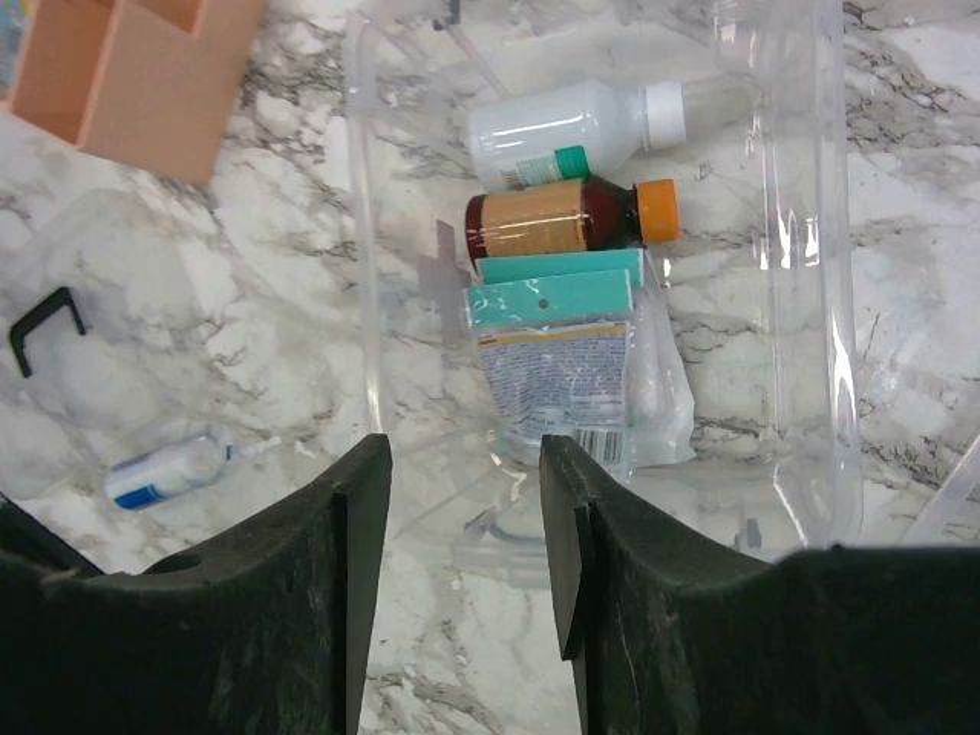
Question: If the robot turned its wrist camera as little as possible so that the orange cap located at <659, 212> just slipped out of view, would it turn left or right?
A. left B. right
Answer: A.

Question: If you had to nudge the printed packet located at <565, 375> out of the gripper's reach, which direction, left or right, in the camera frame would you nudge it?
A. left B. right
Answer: B.

